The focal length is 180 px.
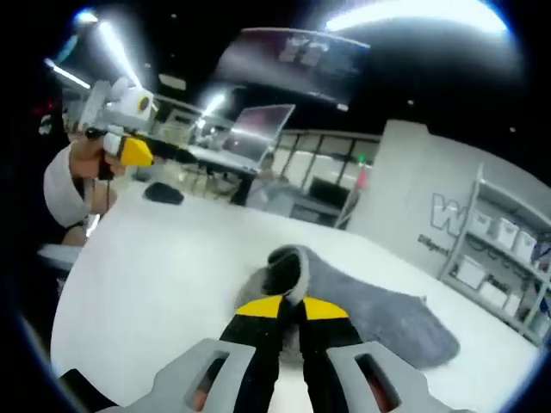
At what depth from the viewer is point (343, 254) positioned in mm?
524

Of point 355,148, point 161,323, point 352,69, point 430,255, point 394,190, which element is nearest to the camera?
point 161,323

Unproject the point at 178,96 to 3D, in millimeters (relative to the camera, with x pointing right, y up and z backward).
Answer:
(-2825, 3035, -3370)

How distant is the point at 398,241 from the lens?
234.2 centimetres

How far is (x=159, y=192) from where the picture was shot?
1.066 feet

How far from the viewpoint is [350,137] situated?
12.621ft

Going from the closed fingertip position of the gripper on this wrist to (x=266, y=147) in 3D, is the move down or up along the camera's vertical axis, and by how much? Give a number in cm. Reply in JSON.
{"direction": "up", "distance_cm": 25.6}

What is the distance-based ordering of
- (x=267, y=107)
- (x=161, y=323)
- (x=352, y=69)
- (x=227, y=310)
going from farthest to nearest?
(x=267, y=107), (x=352, y=69), (x=227, y=310), (x=161, y=323)

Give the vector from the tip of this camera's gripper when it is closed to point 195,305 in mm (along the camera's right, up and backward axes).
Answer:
(-104, -38, -23)

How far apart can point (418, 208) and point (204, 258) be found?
282.0 cm

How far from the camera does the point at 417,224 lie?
217.0cm

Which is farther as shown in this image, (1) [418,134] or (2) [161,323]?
(1) [418,134]

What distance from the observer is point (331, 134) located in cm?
428.0

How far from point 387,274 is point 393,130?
2984 millimetres

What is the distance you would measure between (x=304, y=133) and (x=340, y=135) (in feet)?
4.379

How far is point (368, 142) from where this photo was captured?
3.483 metres

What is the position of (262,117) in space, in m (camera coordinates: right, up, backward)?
(-0.094, 0.356, -0.603)

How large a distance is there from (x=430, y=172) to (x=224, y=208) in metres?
2.887

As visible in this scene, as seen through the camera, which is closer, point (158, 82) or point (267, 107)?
point (267, 107)

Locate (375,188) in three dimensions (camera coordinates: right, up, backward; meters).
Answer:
(1.412, 0.402, -2.680)

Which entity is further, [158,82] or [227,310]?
[158,82]

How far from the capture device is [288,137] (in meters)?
5.520

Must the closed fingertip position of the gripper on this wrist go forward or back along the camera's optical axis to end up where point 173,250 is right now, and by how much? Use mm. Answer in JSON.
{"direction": "forward", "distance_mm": 89}

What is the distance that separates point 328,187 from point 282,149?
102.54 inches

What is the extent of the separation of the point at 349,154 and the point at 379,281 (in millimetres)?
3930

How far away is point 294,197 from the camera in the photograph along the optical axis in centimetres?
230.4

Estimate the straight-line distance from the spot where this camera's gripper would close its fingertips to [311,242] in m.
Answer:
0.400
